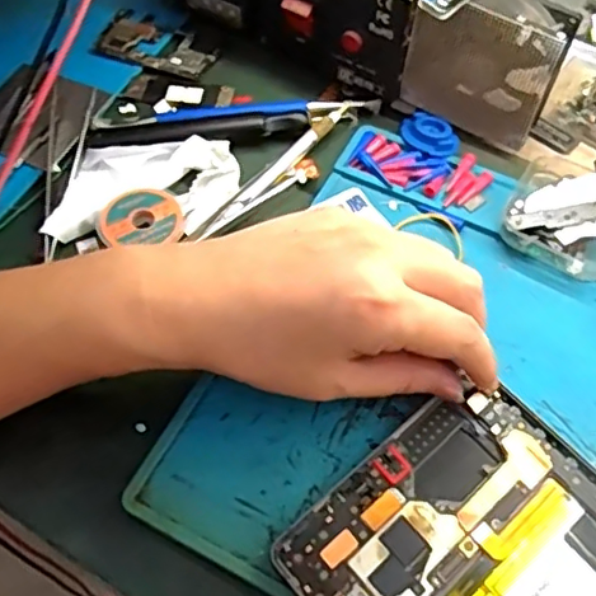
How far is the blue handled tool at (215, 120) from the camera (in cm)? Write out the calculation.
Opposite edges: (91, 129), (379, 109)
Real size across the view ≈ 17.1 cm
Size in the image = √((379 − 91)² + (129 − 109)²) = 289 px
Focal length ≈ 710 px
Depth = focal length × real size / size in the image = 710 × 17.1 / 289 = 42.0 cm
